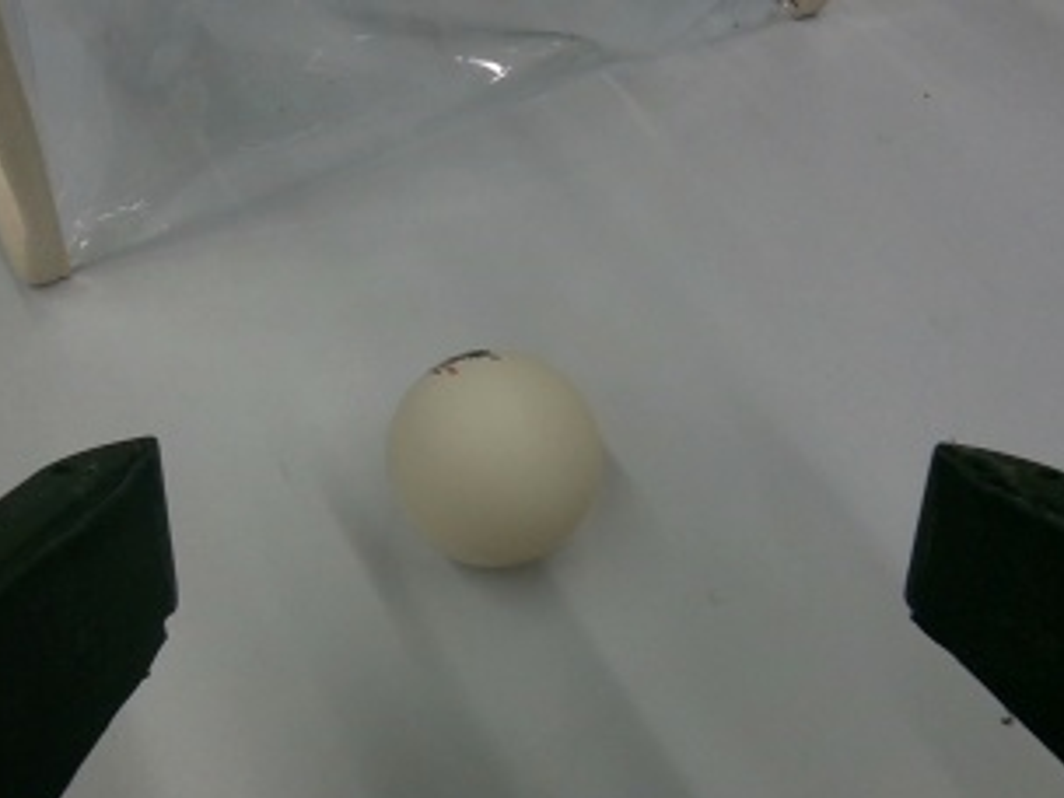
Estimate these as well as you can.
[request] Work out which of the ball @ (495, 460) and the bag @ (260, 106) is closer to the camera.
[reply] the ball
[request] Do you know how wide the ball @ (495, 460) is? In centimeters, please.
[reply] 3.9 centimeters
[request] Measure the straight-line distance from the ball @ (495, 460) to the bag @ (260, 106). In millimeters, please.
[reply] 139 millimeters
